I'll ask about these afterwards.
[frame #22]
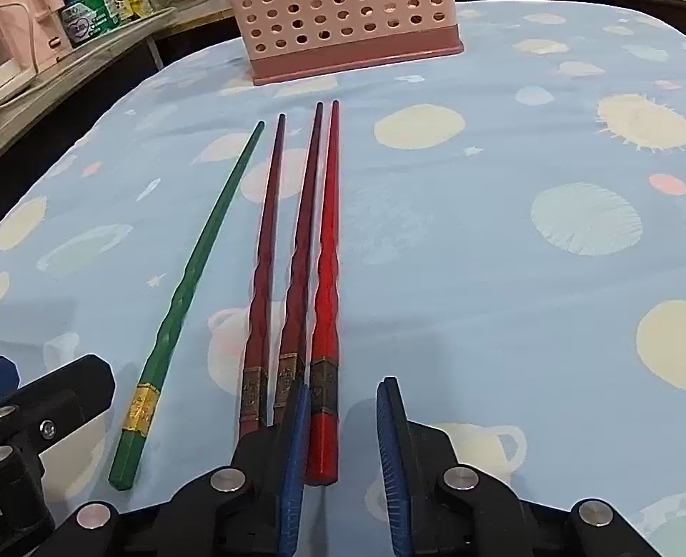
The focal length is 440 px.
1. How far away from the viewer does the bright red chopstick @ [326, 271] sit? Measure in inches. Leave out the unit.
6.8
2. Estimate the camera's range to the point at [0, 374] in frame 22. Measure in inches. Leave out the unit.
5.6
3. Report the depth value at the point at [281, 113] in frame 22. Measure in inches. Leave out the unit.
11.3
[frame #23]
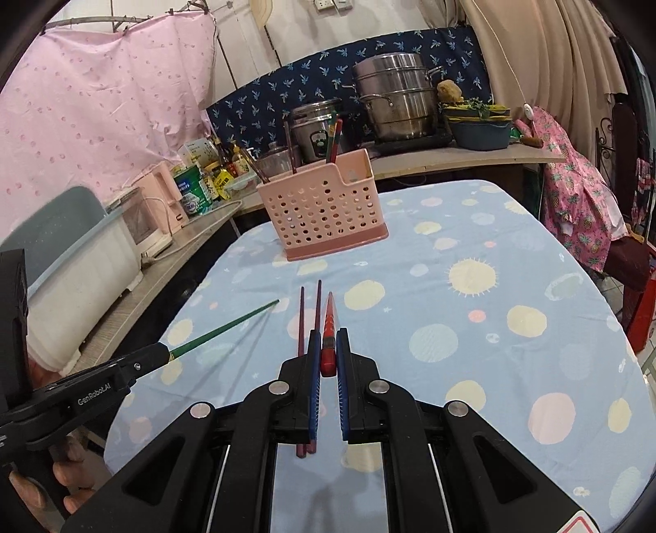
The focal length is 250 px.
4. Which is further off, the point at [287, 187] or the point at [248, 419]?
point at [287, 187]
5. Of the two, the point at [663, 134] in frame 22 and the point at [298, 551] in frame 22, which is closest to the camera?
point at [298, 551] in frame 22
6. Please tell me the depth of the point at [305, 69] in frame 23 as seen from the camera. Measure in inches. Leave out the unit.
35.4
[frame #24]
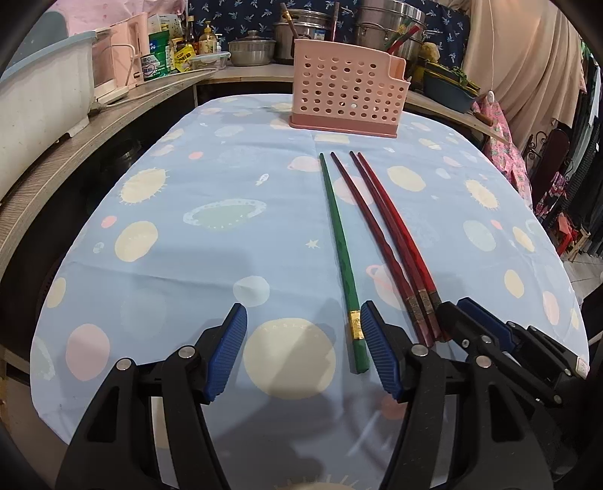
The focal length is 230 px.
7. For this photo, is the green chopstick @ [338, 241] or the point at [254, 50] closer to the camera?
green chopstick @ [338, 241]
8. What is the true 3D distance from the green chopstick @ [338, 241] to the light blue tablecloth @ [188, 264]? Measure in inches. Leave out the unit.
4.6
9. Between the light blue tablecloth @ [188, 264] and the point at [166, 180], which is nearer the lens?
light blue tablecloth @ [188, 264]
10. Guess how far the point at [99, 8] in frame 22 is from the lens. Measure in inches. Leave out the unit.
27.1
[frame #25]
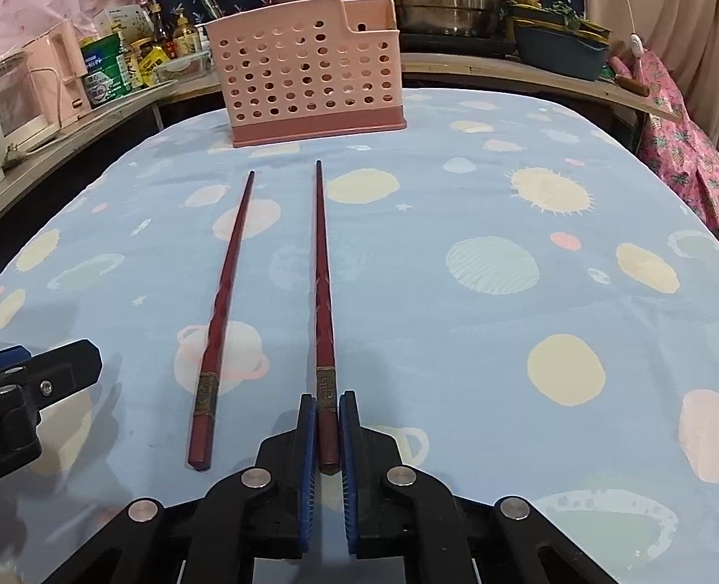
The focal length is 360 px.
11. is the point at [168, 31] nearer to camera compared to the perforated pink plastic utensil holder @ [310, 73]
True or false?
false
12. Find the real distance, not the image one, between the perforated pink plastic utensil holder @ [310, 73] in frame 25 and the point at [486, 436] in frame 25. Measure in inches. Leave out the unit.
13.1
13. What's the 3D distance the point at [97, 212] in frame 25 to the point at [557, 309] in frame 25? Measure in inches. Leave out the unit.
15.2
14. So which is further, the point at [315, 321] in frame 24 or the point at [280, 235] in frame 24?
point at [280, 235] in frame 24
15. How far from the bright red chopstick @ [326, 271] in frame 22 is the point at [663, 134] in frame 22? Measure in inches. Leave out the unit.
8.1
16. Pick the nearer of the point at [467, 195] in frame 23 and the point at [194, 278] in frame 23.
point at [467, 195] in frame 23
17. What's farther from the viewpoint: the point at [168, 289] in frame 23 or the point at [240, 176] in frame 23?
point at [240, 176] in frame 23
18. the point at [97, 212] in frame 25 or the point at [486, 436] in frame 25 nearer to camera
point at [486, 436] in frame 25
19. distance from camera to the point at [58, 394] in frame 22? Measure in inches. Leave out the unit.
4.1
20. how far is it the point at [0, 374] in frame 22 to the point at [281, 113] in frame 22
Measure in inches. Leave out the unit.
9.2
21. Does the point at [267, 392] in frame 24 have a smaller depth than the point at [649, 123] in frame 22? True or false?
true
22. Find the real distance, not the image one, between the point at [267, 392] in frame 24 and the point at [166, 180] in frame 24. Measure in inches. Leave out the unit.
9.2
